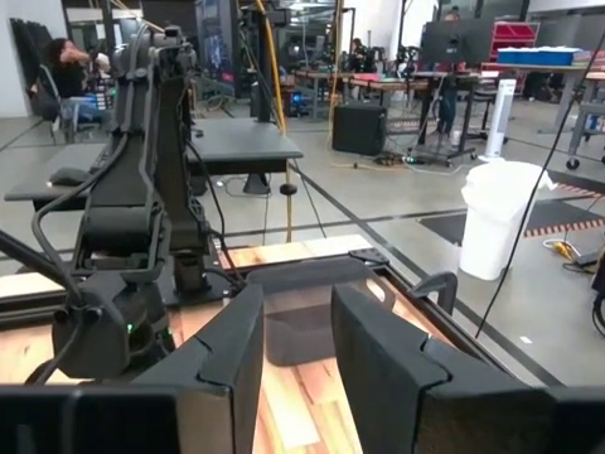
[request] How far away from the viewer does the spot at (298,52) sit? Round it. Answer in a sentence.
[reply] Judging by eye, the spot at (298,52) is 18 ft from the camera.
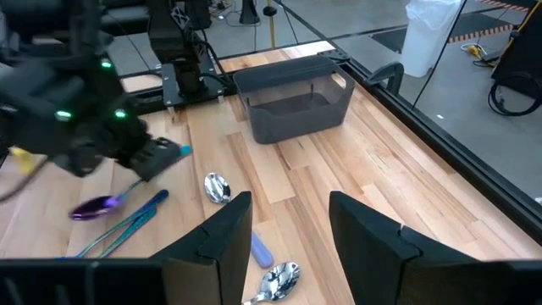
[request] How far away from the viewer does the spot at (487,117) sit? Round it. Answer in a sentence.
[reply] Judging by eye, the spot at (487,117) is 6 ft from the camera.
